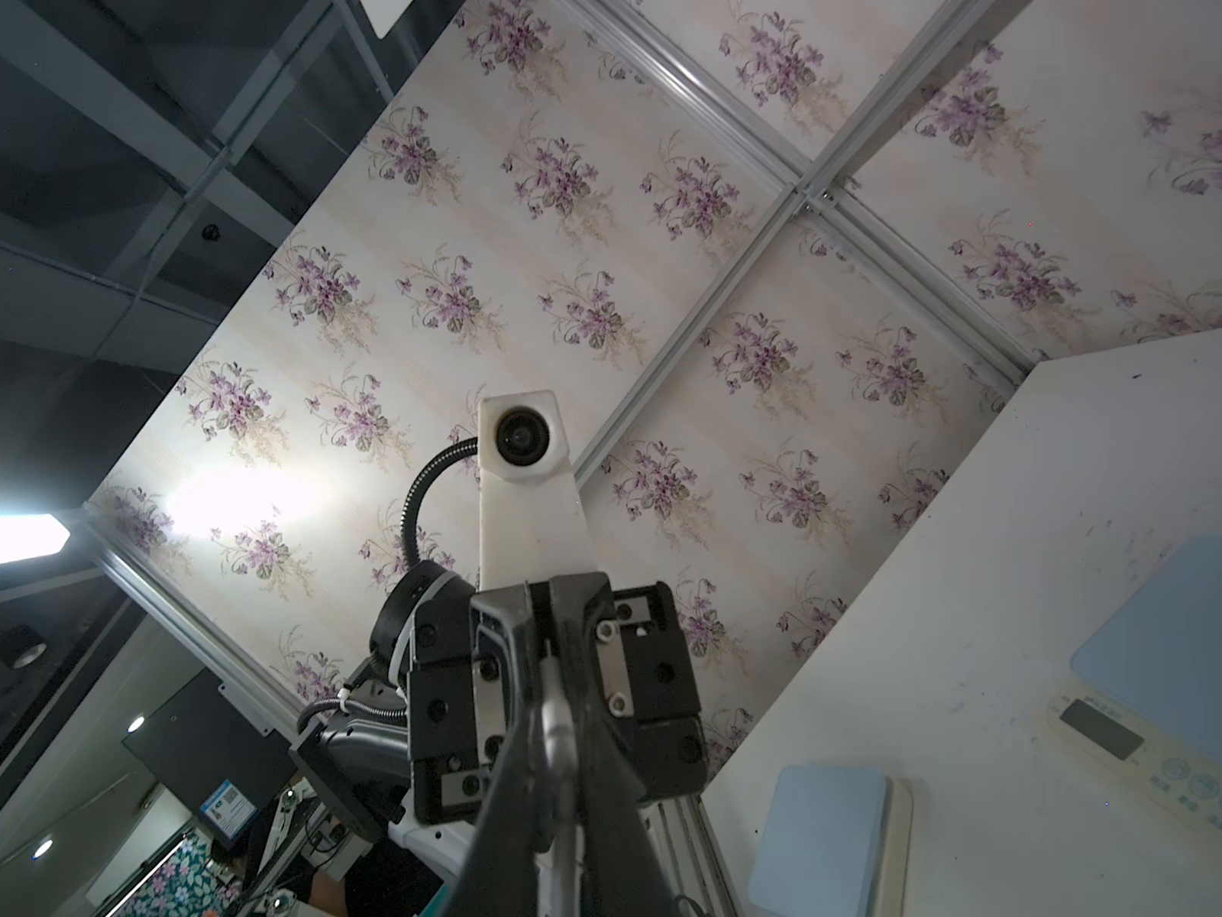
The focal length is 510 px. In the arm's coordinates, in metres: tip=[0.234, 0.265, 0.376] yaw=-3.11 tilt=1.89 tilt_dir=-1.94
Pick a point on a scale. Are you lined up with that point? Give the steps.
Scale: at (1161, 717)
Where the gripper would land if lowered straight down: below the image
Error right in the image ~ 0.170 m
Error up in the image ~ 0.225 m
Image right, in the arm's axes = (cos(yaw), sin(yaw)) = (cos(-3.11), sin(-3.11)) = (-1.000, -0.032)
Image up, in the arm's axes = (-sin(yaw), cos(yaw)) = (0.032, -1.000)
Move = error right * image right + error up * image up = 0.170 * (-1.000, -0.032) + 0.225 * (0.032, -1.000) = (-0.163, -0.230) m
Goal = tip + move = (0.234, 0.265) + (-0.163, -0.230) = (0.071, 0.035) m
Distance to move = sqrt((-0.163)**2 + (-0.230)**2) = 0.282 m
Lined up (within 0.02 m)? 0.282 >= 0.02, so no
